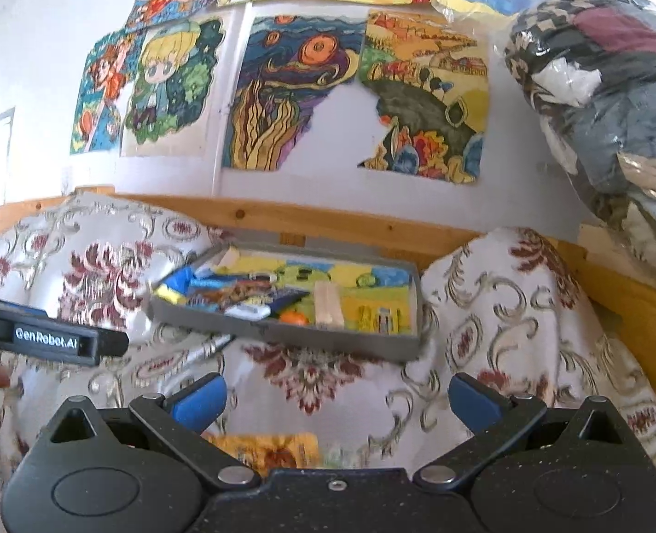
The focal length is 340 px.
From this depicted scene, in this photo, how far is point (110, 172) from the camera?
76.3 cm

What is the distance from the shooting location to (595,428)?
6.0 cm

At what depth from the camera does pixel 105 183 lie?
0.773 metres

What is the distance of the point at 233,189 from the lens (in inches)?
28.24

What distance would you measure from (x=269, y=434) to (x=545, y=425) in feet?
0.961

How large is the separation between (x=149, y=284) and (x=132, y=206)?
191 millimetres

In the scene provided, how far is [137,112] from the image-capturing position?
71.9 cm

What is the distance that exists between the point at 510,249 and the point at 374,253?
25.5 cm

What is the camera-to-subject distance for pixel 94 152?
762 millimetres

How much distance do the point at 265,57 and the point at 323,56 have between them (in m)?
0.128

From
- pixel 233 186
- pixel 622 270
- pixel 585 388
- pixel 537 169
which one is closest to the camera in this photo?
pixel 585 388

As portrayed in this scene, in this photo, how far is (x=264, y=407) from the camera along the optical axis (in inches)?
12.96

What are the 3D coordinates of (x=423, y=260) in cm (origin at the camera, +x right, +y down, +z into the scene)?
(17.1, -1.2, 60.5)

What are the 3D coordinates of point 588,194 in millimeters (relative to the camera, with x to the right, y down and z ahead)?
(383, -116, 394)

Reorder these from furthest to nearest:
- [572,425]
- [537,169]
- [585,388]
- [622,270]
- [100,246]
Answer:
[537,169] > [100,246] > [622,270] > [585,388] > [572,425]

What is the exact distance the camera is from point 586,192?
401 millimetres

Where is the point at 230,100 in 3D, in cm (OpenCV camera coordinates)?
(-21.6, -37.0, 67.7)

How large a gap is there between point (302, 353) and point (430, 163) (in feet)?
1.513

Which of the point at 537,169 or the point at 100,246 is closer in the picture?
the point at 100,246

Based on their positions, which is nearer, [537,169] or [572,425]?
[572,425]

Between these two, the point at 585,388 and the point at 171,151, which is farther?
the point at 171,151

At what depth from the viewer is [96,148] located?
75.9 centimetres

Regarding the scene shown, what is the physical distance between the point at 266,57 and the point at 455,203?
51.2 cm
